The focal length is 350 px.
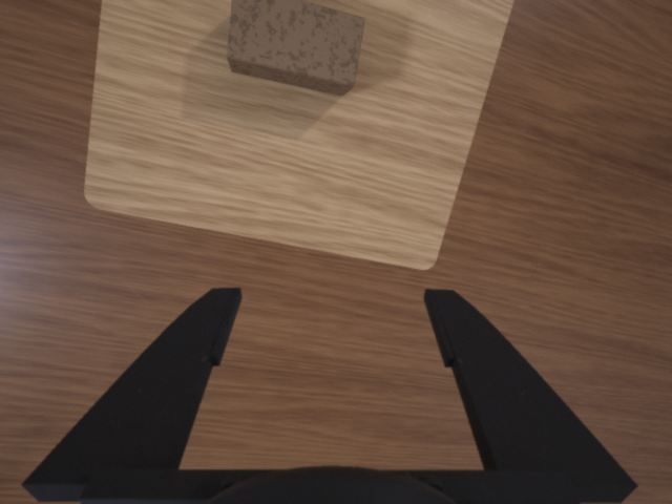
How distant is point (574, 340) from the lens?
1.151 ft

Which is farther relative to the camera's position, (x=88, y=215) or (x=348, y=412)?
(x=348, y=412)

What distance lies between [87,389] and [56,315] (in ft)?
0.203

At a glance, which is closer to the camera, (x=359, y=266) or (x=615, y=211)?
(x=359, y=266)

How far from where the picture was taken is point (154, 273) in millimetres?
256

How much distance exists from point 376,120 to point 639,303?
1.076ft

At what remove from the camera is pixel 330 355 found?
0.301 m

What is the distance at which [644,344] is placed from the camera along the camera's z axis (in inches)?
14.60

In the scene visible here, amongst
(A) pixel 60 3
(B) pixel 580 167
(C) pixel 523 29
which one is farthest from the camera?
(B) pixel 580 167

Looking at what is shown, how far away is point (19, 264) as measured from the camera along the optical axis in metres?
0.238

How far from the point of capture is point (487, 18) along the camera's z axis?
0.259 m

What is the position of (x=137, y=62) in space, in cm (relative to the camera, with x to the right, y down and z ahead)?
(-12.6, -12.0, 22.3)

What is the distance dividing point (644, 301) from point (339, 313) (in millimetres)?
314

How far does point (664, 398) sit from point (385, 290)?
0.366m

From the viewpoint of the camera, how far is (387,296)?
29.8 centimetres

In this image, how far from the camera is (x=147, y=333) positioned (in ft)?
0.872

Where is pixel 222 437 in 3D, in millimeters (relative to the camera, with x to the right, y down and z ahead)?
(-96, 157, 299)
